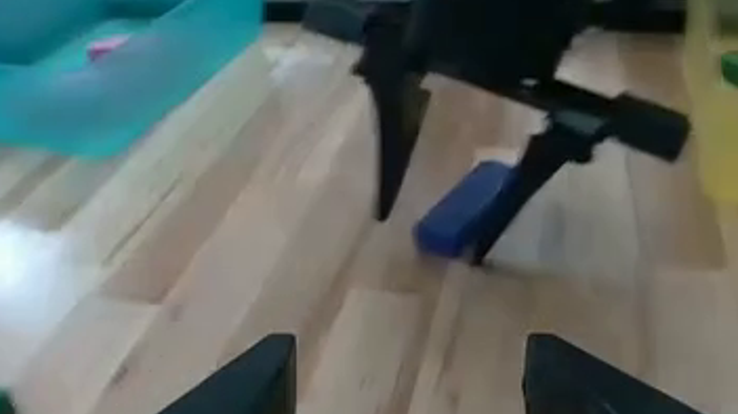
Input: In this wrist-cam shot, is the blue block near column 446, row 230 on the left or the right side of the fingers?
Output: right
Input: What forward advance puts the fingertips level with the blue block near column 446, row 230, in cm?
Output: about 22.9 cm
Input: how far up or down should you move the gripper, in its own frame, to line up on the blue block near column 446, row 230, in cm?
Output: down 5.2 cm
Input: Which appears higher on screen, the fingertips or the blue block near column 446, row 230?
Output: the blue block near column 446, row 230
